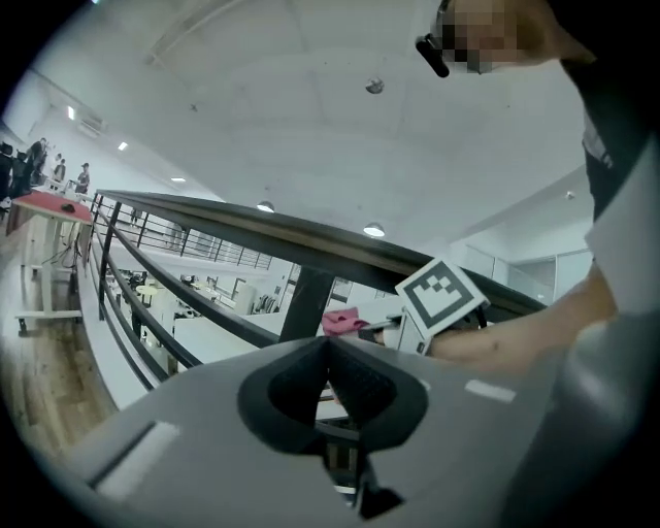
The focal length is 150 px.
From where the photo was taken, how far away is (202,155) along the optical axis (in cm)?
268.8

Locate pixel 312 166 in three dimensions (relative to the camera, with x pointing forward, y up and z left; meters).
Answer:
(3.516, 2.394, 0.338)

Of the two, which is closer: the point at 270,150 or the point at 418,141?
the point at 418,141

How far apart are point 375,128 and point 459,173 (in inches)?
63.22

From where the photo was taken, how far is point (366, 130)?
221.0cm

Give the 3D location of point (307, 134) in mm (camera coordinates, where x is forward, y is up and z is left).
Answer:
(2603, 2573, 375)

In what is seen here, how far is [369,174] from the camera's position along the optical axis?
3.258 m

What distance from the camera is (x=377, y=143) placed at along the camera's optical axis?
2408 millimetres

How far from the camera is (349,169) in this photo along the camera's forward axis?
3.303 meters

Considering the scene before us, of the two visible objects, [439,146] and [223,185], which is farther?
[223,185]

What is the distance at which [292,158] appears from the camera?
3364 millimetres

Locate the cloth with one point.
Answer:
(345,323)

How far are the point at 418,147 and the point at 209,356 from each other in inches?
184.73

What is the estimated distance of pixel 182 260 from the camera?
9.871ft

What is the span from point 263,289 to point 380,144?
7.403 metres

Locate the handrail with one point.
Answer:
(309, 242)

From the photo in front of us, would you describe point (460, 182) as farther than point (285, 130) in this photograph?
No

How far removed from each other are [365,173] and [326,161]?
94.8cm

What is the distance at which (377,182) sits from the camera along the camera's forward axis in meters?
3.391
